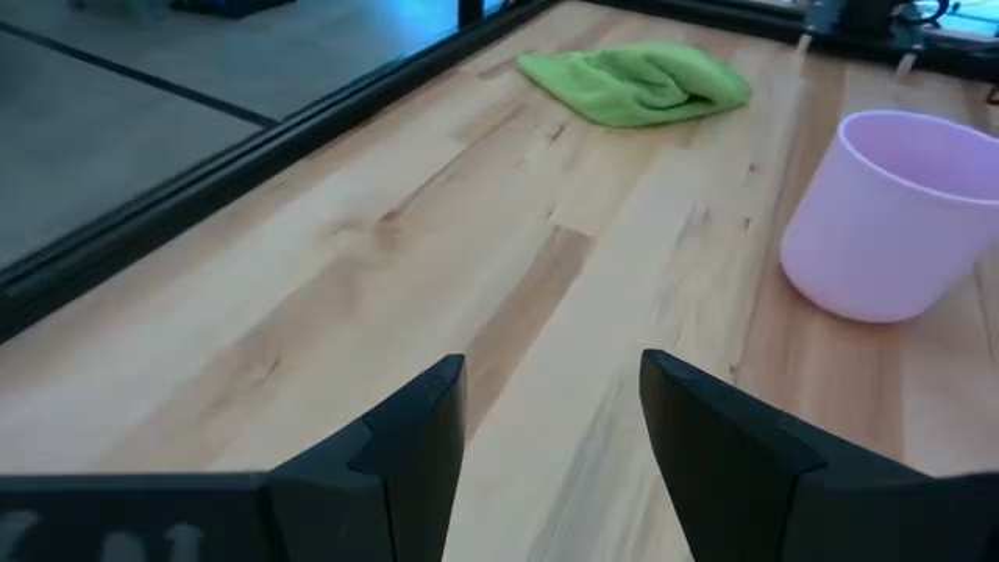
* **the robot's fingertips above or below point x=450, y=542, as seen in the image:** above
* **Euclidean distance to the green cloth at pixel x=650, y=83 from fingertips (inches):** 15.0
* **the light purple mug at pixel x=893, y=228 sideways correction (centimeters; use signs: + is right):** +17.2
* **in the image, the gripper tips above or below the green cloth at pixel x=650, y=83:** below
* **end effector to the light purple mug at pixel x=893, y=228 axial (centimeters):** 13.5
